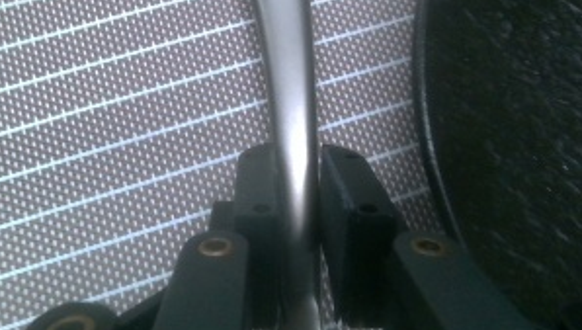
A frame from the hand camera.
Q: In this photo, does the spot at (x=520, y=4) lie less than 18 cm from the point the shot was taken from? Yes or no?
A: yes
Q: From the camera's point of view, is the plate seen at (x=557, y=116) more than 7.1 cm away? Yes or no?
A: yes
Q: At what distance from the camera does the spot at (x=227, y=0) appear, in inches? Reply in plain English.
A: Along the camera's viewing axis, the spot at (x=227, y=0) is 4.9 in out.
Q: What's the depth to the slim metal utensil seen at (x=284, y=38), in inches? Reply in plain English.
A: In this image, the depth of the slim metal utensil seen at (x=284, y=38) is roughly 4.2 in.
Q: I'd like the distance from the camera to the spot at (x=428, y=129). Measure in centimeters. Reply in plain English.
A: The z-distance from the camera to the spot at (x=428, y=129) is 10.1 cm.
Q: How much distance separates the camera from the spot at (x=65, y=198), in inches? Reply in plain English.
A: The spot at (x=65, y=198) lies at roughly 4.3 in from the camera.
